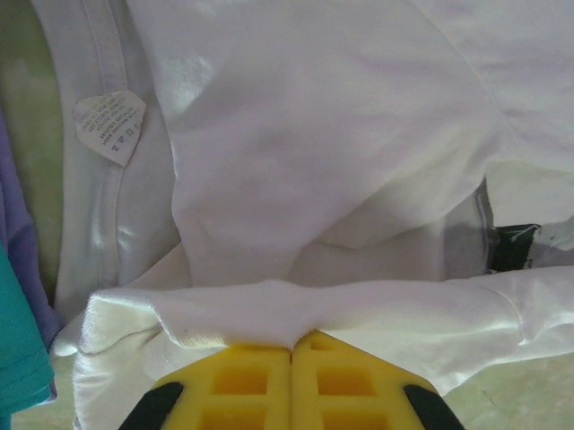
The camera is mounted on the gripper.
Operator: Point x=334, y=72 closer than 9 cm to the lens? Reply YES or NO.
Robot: NO
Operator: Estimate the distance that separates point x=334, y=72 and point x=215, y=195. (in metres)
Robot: Around 0.083 m, point to point.
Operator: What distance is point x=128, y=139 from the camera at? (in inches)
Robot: 6.3 in from the camera.
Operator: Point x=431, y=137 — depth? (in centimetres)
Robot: It's roughly 18.7 cm from the lens.
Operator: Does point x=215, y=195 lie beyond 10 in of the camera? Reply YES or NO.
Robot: NO
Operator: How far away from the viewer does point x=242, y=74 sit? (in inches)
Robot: I'd estimate 6.4 in.
